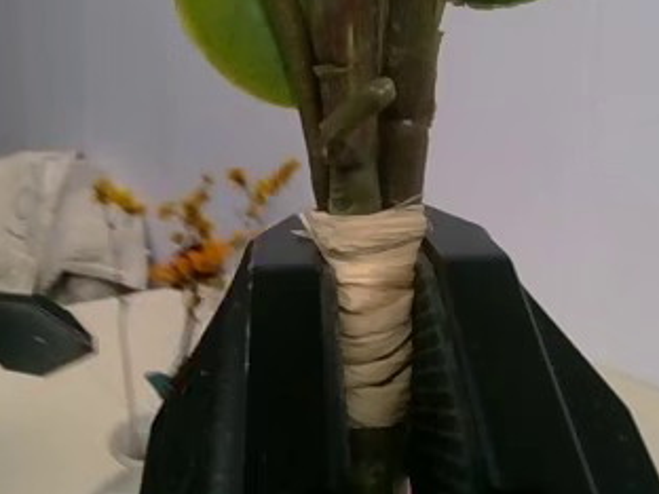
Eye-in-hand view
Quick one: depth of the point at <469, 393>? Use cm. Round it. 7
what is distance between the point at <565, 408> and the point at <51, 324>
Use cm. Round it. 27
Estimate how far from the lens the point at <465, 262> is. Use cm. Round it. 8
Could you check if the point at <290, 300> is closer to the camera than 10 centimetres? Yes or no? Yes.
